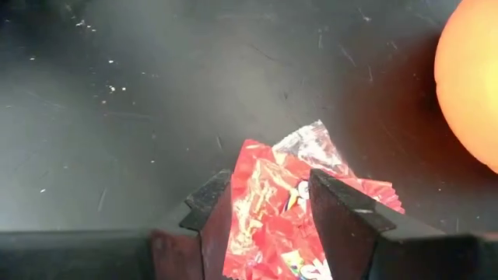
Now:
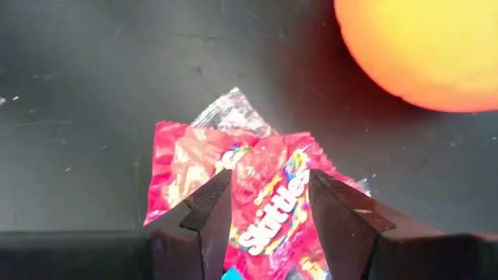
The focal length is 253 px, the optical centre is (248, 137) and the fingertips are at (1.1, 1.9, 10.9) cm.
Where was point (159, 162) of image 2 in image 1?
[238, 177]
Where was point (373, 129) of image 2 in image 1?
[448, 190]
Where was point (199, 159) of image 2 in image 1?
[276, 182]
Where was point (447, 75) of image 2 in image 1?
out of view
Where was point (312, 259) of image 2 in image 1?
out of view
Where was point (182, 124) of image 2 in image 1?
[266, 146]
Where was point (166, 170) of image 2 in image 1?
[242, 185]
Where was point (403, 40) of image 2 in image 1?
out of view
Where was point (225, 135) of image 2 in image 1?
[303, 165]
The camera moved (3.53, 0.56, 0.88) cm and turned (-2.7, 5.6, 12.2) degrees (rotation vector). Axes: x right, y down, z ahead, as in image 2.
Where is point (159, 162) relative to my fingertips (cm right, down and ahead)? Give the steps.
In image 1: (238, 177)
Lens distortion: small
Without the rotation = (238, 177) rotated by (2.7, -5.6, -12.2) degrees = (221, 169)
Parallax in x = 221 - 159 = 62 px
Pixels from centre = 221 - 248 = -27 px
Depth = (focal length · move right - pixels from centre · move ahead) / parallax = (253 · 3.53 - (-27) · 0.88) / 62 = (893.09 - (-23.76)) / 62 = 916.85 / 62 = 14.8 cm
Right of the camera = (x - centre x) · depth / focal length = (159 - 248) · 14.8 / 253 = -5.2 cm
Down from the camera = (y - centre y) · depth / focal length = (162 - 137) · 14.8 / 253 = 1.5 cm
Offset = (right, down, depth) - fingertips = (-5.2, 1.5, 14.8) - (1.1, 1.9, 10.9) = (-6.3, -0.4, 3.9) cm
If I closed now, would that point be between the fingertips? no
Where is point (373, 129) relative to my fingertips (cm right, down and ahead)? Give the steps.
In image 1: (448, 190)
Lens distortion: small
Without the rotation = (448, 190) rotated by (2.7, -5.6, -12.2) degrees = (415, 137)
Parallax in x = 415 - 373 = 42 px
Pixels from centre = 415 - 248 = 167 px
Depth = (focal length · move right - pixels from centre · move ahead) / parallax = (253 · 3.53 - 167 · 0.88) / 42 = (893.09 - 146.96) / 42 = 746.13 / 42 = 17.8 cm
Right of the camera = (x - centre x) · depth / focal length = (373 - 248) · 17.8 / 253 = 8.8 cm
Down from the camera = (y - centre y) · depth / focal length = (129 - 137) · 17.8 / 253 = -0.6 cm
Offset = (right, down, depth) - fingertips = (8.8, -0.6, 17.8) - (1.1, 1.9, 10.9) = (7.7, -2.5, 6.9) cm
If I closed now, would that point be between the fingertips? no
